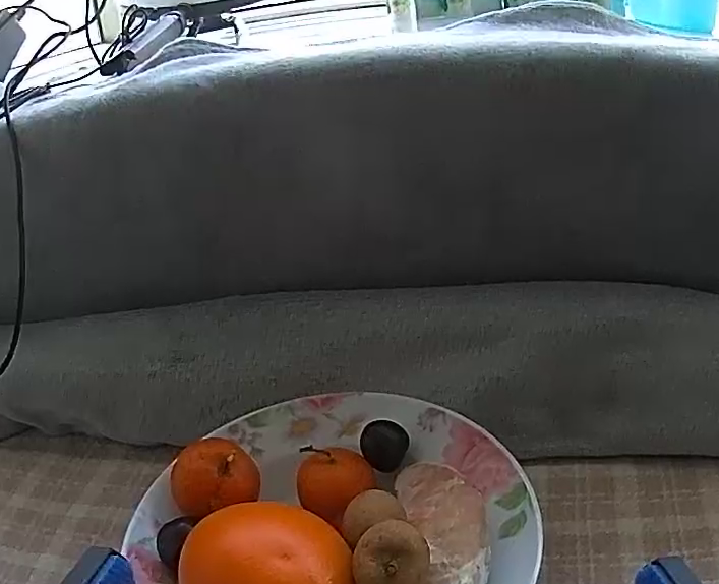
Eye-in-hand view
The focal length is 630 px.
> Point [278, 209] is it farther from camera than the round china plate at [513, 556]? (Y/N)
Y
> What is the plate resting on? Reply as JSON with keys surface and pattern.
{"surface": "beige-brown fabric", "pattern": "plaid"}
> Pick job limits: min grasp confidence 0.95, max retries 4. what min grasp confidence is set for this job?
0.95
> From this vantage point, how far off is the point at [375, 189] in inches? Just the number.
12.3
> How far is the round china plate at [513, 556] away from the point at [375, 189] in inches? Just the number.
7.2
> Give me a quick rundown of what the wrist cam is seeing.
A floral plate holds a mix of fruit-like items: a large orange one, two smaller orange ones, two brown round ones and two dark ones, plus something pale in clear wrap. Behind it is a grey fabric-covered cushion or backrest, with cables and a bright window area at the top. Blue-tipped gripper fingers show at the bottom corners.
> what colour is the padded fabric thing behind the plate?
It's grey.
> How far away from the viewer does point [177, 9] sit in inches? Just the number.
26.5
